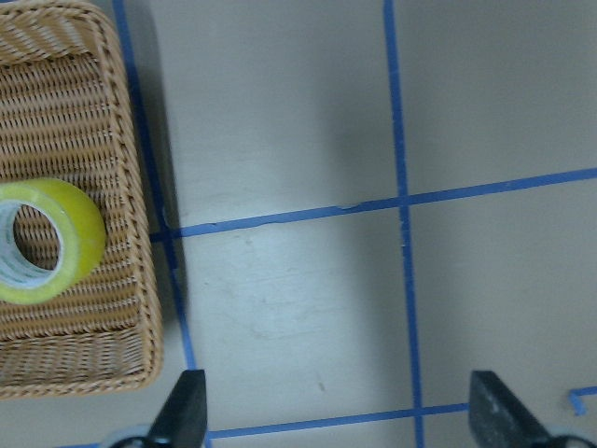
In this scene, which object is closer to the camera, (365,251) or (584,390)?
(365,251)

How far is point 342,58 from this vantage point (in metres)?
0.392

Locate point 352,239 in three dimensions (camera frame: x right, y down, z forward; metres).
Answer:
(0.051, 0.014, 0.432)

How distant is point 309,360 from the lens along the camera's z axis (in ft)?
1.520

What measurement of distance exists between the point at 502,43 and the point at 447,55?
0.050 metres

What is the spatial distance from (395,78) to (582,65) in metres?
0.169

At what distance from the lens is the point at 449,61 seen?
0.392 m

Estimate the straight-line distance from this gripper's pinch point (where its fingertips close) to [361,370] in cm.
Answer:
32.4

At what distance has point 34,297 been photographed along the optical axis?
15.71 inches

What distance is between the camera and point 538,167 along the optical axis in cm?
41.2

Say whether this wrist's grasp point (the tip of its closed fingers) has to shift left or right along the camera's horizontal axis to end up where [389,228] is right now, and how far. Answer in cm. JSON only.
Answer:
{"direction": "right", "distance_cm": 7.5}

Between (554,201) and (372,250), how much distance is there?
0.596 ft

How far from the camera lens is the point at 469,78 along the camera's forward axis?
15.54 inches

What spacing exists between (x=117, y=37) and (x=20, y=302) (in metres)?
0.257

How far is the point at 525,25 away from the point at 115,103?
36.0 cm

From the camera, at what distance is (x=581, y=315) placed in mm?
447

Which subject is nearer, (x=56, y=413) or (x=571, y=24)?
(x=571, y=24)

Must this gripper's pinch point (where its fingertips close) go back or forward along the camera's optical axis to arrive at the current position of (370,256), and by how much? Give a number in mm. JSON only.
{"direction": "forward", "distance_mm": 275}

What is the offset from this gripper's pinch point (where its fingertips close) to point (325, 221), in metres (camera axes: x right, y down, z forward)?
(0.011, -0.062, 0.268)

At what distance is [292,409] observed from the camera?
0.477m

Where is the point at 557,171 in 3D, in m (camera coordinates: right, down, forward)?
(0.245, -0.052, 0.413)

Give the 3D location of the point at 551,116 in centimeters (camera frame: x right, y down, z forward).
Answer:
(23.3, -10.2, 40.1)

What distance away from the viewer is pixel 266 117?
406mm

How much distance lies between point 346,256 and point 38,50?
336mm

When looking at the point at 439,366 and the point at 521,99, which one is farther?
the point at 439,366
